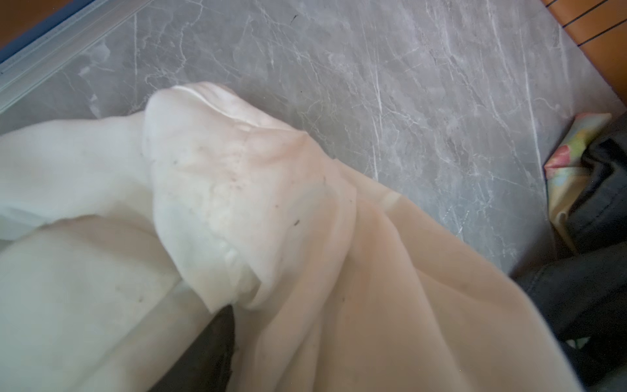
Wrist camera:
- Which object lies further away from the lens, the spot at (510, 91) or the spot at (175, 76)?
- the spot at (510, 91)
- Quick one: depth of the spot at (516, 74)?
- roughly 256mm
- What distance is the spot at (378, 58) from the camera at?
- roughly 212mm
- At what distance from the camera does the spot at (442, 126) appear?
- roughly 221mm
- So how far away from us is the spot at (297, 114) in this picture?
- roughly 185mm
- Tell me the distance between the spot at (175, 76) and the spot at (114, 94).
- roughly 42mm
- How far off is the spot at (114, 94) from whoever took this picture?
- roughly 153mm
